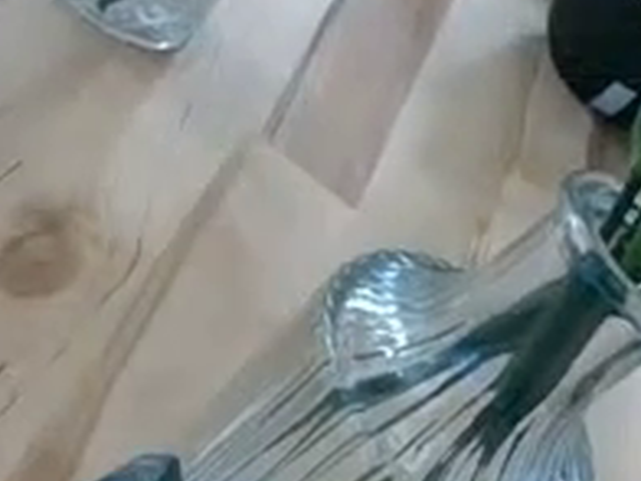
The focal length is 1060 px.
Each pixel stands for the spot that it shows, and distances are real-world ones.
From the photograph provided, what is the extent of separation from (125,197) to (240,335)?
4.9 cm

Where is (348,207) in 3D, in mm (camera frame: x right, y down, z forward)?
(10, -10, 360)

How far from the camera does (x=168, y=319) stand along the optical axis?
27.9 cm

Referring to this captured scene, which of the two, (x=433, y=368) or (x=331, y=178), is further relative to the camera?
(x=331, y=178)

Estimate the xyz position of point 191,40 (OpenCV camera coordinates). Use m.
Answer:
(-0.043, -0.066, 0.364)

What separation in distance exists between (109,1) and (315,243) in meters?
0.097

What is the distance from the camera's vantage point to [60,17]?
33.0 centimetres

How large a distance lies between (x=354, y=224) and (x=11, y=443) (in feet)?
0.516

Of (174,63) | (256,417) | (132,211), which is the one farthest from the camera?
(174,63)

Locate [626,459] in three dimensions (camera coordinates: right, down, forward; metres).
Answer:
(0.109, 0.078, 0.367)

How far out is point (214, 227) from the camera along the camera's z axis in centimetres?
31.3

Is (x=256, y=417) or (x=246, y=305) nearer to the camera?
(x=256, y=417)

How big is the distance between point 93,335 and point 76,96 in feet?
0.273

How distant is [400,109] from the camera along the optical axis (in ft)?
1.389

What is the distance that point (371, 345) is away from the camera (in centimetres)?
16.5

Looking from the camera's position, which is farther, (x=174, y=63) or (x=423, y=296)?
(x=174, y=63)

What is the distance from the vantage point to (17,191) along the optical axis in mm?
275

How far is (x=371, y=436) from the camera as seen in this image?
0.162 metres

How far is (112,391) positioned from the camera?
253mm

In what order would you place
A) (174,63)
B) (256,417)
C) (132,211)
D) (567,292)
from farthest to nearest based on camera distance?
(174,63) > (132,211) > (256,417) > (567,292)

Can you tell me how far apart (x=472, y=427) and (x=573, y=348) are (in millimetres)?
21

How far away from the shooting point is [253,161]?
0.344 metres

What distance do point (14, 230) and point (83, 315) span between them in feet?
0.090
